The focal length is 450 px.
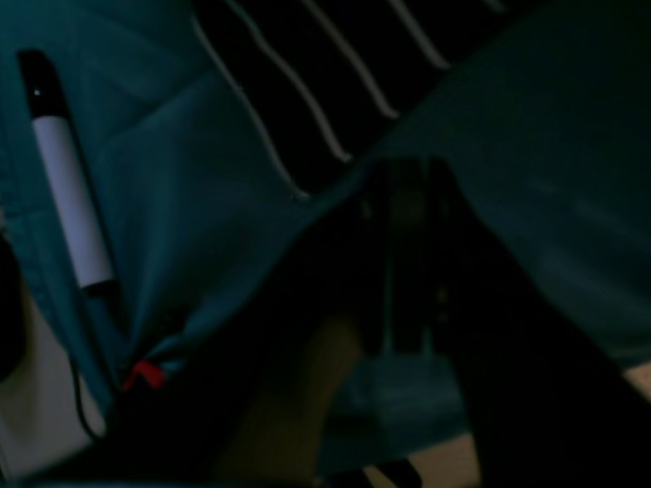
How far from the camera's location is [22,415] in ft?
1.177

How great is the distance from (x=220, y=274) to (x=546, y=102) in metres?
0.169

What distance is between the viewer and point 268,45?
0.617ft

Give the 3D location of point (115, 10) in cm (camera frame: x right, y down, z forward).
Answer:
(-10.8, -12.4, 25.8)

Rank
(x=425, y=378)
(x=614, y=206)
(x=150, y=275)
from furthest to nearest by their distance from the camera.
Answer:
(x=150, y=275) → (x=425, y=378) → (x=614, y=206)

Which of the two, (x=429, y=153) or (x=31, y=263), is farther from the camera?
(x=31, y=263)

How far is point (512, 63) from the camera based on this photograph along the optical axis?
146 millimetres

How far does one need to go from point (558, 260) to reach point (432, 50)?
8.9cm

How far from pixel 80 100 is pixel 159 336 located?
0.462 ft

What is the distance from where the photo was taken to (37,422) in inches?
13.73

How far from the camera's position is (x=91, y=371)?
0.280 metres

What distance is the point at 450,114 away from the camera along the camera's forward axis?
161mm

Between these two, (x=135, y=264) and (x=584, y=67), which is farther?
(x=135, y=264)

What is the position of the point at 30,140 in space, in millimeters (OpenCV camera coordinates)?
(-171, -62, 300)

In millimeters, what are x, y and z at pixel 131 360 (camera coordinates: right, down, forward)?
(-105, 65, 277)

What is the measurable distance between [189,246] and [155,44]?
0.340 ft

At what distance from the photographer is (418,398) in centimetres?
18.6

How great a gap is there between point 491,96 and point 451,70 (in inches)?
0.72

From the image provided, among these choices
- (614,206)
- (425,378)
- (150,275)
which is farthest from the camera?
(150,275)

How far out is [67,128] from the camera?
0.933 ft

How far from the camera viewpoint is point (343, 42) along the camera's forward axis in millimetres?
173

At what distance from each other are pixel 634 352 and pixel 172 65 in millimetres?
241
